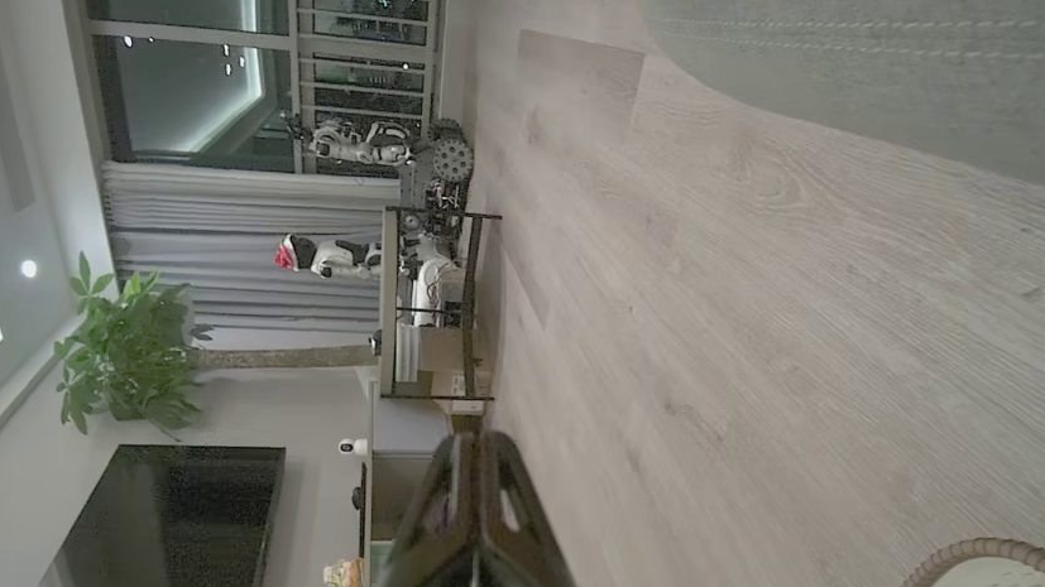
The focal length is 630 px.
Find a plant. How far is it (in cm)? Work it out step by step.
Location: (126, 361)
Edges: (56, 343), (186, 343)
Size in the image = 186 - 56 = 130 px
True size ≈ 73.9 cm
Depth = focal length · true size / size in the image = 630 · 73.9 / 130 = 358.1 cm
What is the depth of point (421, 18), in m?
3.69
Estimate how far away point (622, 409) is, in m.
1.28
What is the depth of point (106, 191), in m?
3.82
